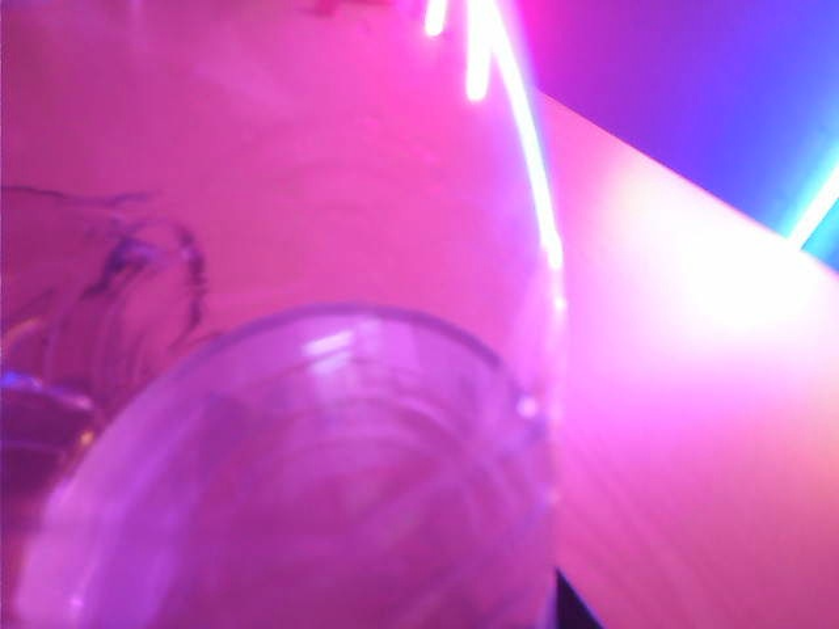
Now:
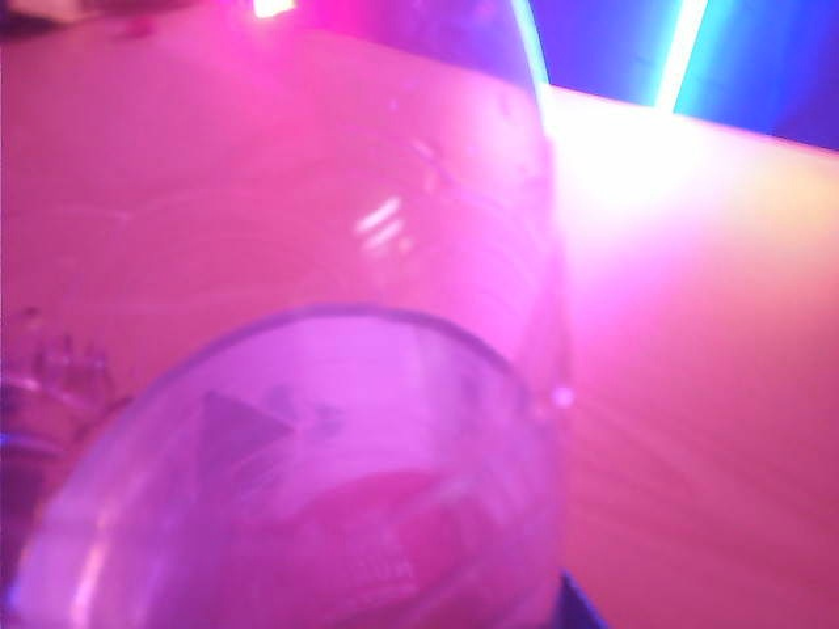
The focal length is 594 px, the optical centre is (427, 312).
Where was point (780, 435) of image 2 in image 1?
[803, 608]
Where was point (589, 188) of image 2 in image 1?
[693, 291]
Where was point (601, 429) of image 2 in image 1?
[621, 526]
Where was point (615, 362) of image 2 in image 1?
[660, 467]
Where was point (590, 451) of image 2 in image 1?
[603, 543]
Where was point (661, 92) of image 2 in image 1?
[794, 231]
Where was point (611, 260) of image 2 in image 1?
[691, 368]
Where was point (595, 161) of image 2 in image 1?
[709, 269]
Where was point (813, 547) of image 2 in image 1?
out of view
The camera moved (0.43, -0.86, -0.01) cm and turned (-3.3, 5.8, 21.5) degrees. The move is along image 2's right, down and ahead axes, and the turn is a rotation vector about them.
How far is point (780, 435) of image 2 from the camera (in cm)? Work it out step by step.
In image 1: (803, 608)
Lens distortion: small
Without the rotation = (803, 608) rotated by (3.3, -5.8, -21.5) degrees = (786, 417)
Parallax in y = 417 − 435 = -18 px
Pixels from centre = 417 − 312 = 105 px
Depth = (focal length × move down − pixels from centre × move ahead) / parallax = (594 × (-0.86) − 105 × (-0.01)) / (-18) = (-510.84 − (-1.05)) / (-18) = -509.79 / (-18) = 28.3 cm
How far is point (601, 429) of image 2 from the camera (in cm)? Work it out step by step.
In image 1: (621, 526)
Lens distortion: small
Without the rotation = (621, 526) rotated by (3.3, -5.8, -21.5) degrees = (610, 412)
Parallax in y = 412 − 429 = -17 px
Pixels from centre = 412 − 312 = 100 px
Depth = (focal length × move down − pixels from centre × move ahead) / parallax = (594 × (-0.86) − 100 × (-0.01)) / (-17) = (-510.84 − (-1)) / (-17) = -509.84 / (-17) = 30.0 cm
